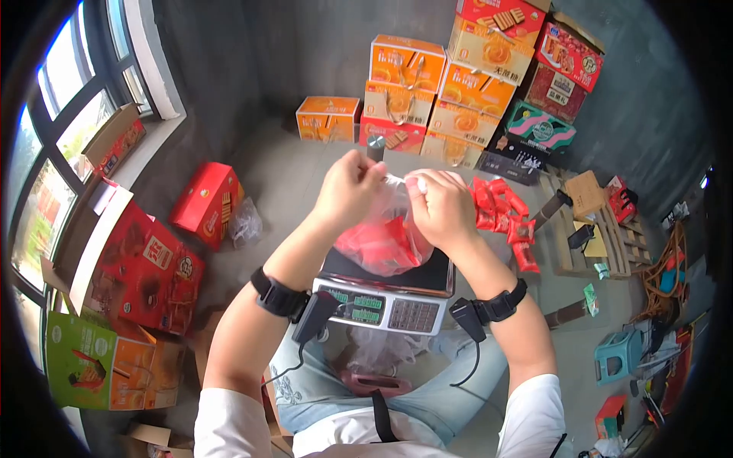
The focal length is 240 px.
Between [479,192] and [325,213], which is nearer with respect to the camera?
[325,213]

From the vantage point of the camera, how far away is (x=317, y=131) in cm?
150.1

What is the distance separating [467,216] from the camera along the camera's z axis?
0.920 feet

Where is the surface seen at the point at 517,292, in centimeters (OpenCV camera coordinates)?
(20.2, 9.2, 25.3)

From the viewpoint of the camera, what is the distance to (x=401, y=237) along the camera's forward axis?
13.73 inches

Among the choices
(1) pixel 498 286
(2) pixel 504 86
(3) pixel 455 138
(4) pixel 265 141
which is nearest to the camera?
(1) pixel 498 286

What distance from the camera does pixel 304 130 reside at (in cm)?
150.4

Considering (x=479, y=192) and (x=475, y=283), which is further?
(x=479, y=192)

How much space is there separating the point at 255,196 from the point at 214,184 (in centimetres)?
32.4

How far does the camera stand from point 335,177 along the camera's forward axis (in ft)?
0.90

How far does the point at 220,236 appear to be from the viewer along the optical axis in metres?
1.10

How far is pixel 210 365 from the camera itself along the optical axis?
209 mm

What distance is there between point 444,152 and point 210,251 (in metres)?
1.53

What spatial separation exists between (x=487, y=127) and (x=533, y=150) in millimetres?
412

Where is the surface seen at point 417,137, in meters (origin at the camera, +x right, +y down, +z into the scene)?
(0.339, -0.557, 1.432)

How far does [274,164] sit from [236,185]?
355 millimetres

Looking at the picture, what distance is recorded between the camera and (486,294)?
26.6 cm

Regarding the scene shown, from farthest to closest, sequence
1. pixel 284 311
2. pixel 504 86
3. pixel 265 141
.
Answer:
pixel 265 141 > pixel 504 86 > pixel 284 311

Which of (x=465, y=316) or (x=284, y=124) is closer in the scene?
(x=465, y=316)

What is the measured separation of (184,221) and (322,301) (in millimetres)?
1066

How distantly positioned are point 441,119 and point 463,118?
0.13 m

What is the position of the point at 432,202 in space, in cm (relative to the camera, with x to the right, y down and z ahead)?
(8.2, -2.5, 27.6)

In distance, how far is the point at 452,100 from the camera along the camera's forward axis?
3.645 ft
